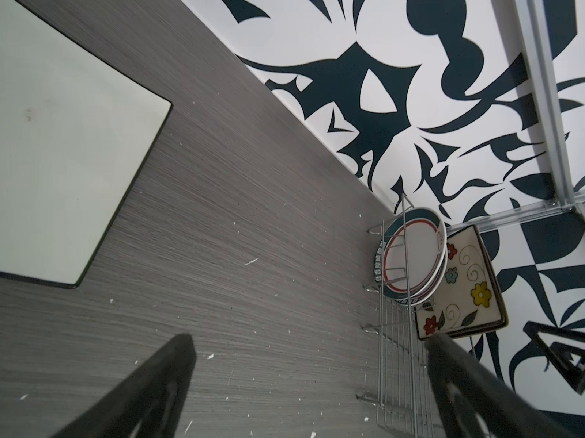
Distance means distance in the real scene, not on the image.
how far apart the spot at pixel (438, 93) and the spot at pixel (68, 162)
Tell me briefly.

roughly 0.610 m

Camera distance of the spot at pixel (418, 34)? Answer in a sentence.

It's 0.416 m away.

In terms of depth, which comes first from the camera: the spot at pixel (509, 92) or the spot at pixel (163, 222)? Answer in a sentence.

The spot at pixel (163, 222) is in front.

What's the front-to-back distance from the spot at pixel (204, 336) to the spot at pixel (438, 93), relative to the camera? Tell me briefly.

Roughly 0.205 m farther from the camera.

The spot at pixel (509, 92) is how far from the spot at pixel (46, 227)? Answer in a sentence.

I get 0.735 m.

